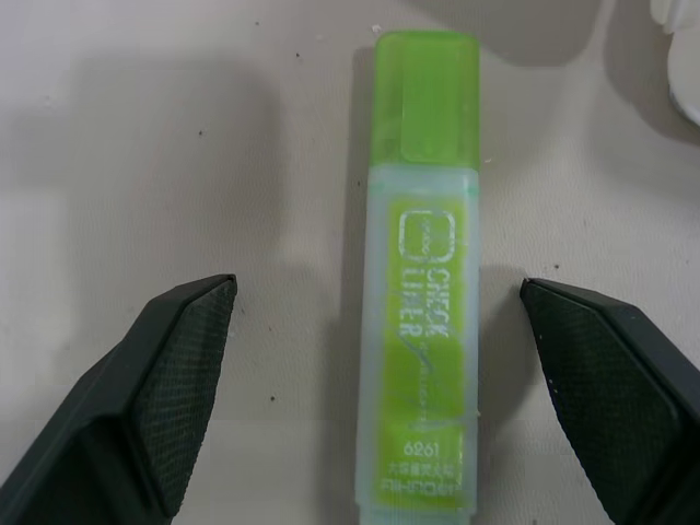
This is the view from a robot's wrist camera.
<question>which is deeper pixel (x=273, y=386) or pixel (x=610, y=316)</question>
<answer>Pixel (x=273, y=386)</answer>
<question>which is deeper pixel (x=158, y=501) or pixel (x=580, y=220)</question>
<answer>Pixel (x=580, y=220)</answer>
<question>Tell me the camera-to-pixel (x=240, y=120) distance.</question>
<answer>0.109 m</answer>
